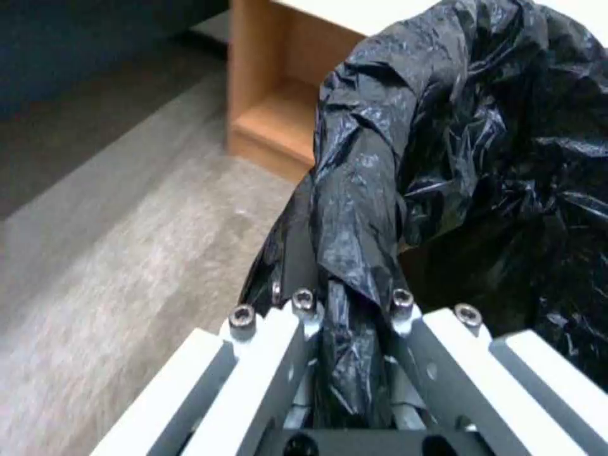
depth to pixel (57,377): 39.6 cm
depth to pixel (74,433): 36.2 cm
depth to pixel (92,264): 50.6 cm
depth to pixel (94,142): 69.8 cm
